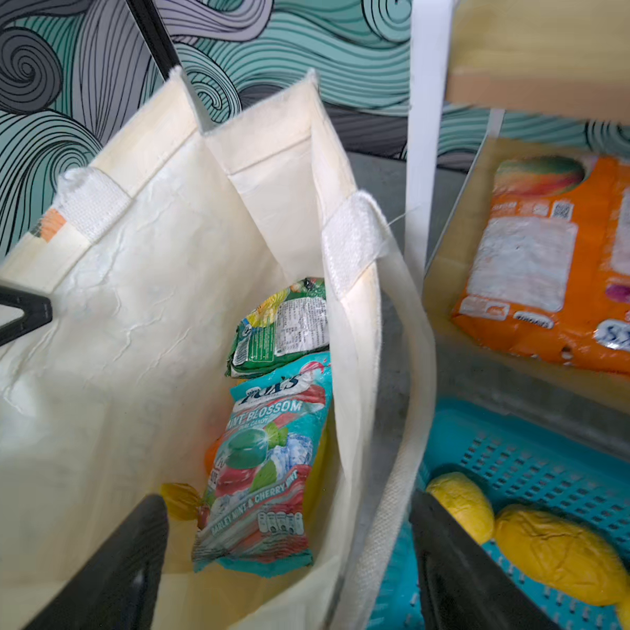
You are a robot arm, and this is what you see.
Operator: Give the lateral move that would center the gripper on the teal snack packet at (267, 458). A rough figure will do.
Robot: I'd say 11 millimetres left.
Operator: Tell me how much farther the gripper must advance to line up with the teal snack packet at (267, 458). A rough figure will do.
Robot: The teal snack packet at (267, 458) is 131 millimetres ahead.
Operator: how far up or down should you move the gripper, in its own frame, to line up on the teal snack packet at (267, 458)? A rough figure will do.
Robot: For the arm to point straight at the teal snack packet at (267, 458), its up/down shift in the gripper's frame is 128 millimetres down.
